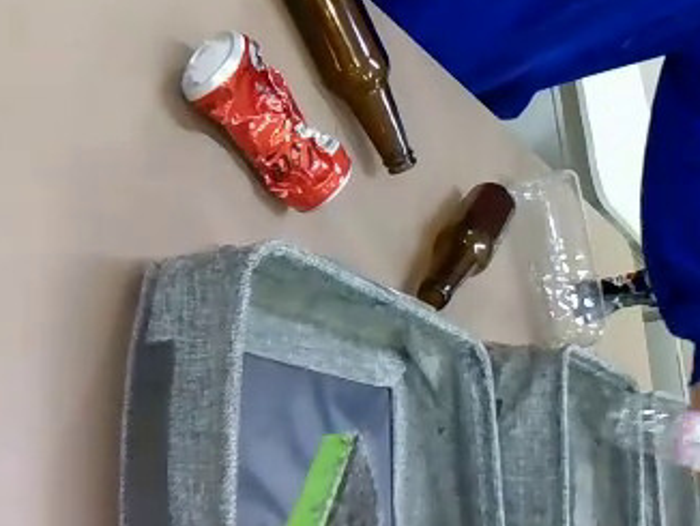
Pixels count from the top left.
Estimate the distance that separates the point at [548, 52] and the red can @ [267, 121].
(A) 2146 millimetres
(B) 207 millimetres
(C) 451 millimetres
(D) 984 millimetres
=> C
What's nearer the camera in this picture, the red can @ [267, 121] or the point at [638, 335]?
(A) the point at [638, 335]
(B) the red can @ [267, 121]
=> B
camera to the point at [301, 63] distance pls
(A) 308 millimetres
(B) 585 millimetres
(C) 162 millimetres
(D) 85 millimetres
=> B
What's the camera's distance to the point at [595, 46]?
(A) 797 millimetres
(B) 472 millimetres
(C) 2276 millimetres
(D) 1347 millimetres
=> A
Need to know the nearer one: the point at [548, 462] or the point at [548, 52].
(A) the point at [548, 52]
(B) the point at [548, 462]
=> B
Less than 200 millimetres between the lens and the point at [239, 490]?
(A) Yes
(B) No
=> B
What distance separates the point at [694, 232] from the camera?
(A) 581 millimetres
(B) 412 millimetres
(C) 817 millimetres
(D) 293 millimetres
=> C
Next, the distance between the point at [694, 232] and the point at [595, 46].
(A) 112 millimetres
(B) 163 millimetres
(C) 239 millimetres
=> C
